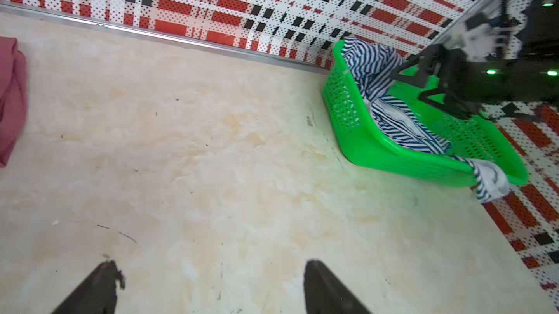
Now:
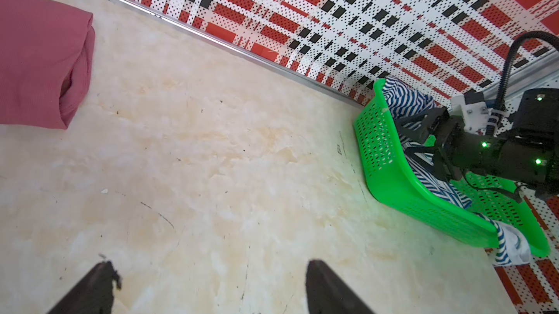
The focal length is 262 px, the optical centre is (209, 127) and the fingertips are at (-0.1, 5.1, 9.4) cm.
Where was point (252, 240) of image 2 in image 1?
[225, 235]
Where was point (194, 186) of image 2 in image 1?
[155, 195]
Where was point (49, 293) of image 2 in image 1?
out of view
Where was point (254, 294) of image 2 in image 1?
[232, 291]
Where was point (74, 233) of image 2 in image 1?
[25, 274]
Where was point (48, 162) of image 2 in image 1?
out of view
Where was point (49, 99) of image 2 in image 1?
out of view
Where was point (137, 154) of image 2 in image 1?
[88, 176]
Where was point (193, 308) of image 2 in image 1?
out of view
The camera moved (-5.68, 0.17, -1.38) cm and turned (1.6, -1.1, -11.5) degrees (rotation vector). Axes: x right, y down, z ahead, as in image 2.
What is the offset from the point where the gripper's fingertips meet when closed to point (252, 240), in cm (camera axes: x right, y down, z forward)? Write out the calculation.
Match in image 1: (225, 235)
Lens distortion: small
With the camera's turn undone = (225, 235) rotated by (-1.6, 1.1, 11.5) degrees = (207, 245)
Disparity in x = 207 - 252 = -45 px
Pixels from centre = 207 - 209 = -2 px
Depth = (focal length * move right - pixels from centre * move ahead) / disparity = (262 * (-5.68) - (-2) * (-1.38)) / (-45) = (-1488.16 - 2.76) / (-45) = -1490.92 / (-45) = 33.1 cm
Right of the camera ~ 5.5 cm
Down from the camera ~ 13.3 cm
From the fingertips = (right, down, depth) - fingertips = (5.5, 13.3, 33.1) - (-0.1, 5.1, 9.4) = (5.6, 8.2, 23.7) cm
Would the fingertips close on that exact spot? no
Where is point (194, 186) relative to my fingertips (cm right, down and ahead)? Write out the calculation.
Match in image 1: (155, 195)
Lens distortion: small
With the camera's turn undone = (155, 195) rotated by (-1.6, 1.1, 11.5) degrees = (147, 191)
Disparity in x = 147 - 194 = -47 px
Pixels from centre = 147 - 209 = -62 px
Depth = (focal length * move right - pixels from centre * move ahead) / disparity = (262 * (-5.68) - (-62) * (-1.38)) / (-47) = (-1488.16 - 85.56) / (-47) = -1573.72 / (-47) = 33.5 cm
Right of the camera ~ -1.9 cm
Down from the camera ~ 7.1 cm
From the fingertips = (right, down, depth) - fingertips = (-1.9, 7.1, 33.5) - (-0.1, 5.1, 9.4) = (-1.8, 2.0, 24.1) cm
Would the fingertips close on that exact spot? no
